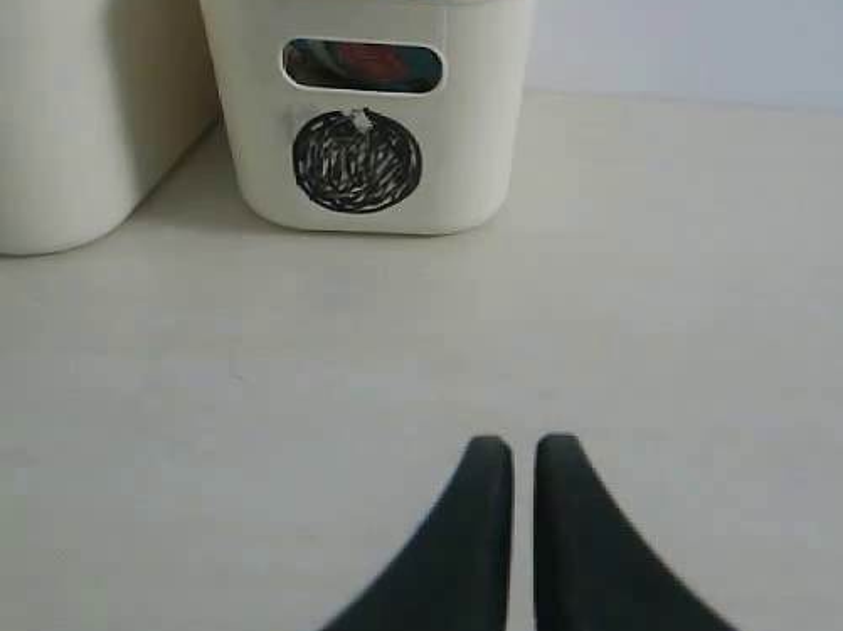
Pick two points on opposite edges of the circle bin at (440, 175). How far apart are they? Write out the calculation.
Physical span ≈ 15.7 cm
Edge pixels: (216, 68), (524, 68)
Apparent span = 524 − 216 = 308 px
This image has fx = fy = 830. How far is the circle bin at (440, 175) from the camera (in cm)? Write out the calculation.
Distance = focal length × physical span / apparent span = 830 × 15.7 / 308 = 42.3 cm
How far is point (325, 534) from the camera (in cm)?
31.4
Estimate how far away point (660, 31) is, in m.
0.63
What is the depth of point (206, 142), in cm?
55.3
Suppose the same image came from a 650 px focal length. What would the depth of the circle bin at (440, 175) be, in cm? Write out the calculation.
Distance = focal length × physical span / apparent span = 650 × 15.7 / 308 = 33.1 cm
